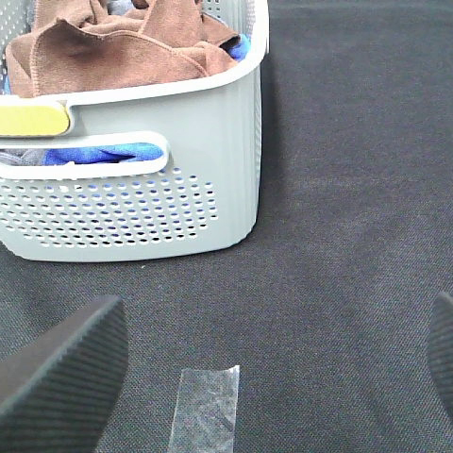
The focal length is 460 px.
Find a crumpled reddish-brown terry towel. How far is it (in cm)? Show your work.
Location: (119, 42)
Endpoints: (4, 51), (231, 28)
Size in the image = √((231 - 4)² + (51 - 28)²) = 228 px
Actual size ≈ 24.1 cm
Depth = focal length · actual size / size in the image = 460 · 24.1 / 228 = 48.6 cm
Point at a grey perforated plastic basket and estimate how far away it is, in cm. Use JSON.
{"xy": [166, 202], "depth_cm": 36.0}
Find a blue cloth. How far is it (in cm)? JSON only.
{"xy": [100, 154], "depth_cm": 33.5}
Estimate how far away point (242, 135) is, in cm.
33.2
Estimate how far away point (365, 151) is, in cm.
52.0
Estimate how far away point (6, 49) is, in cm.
46.8
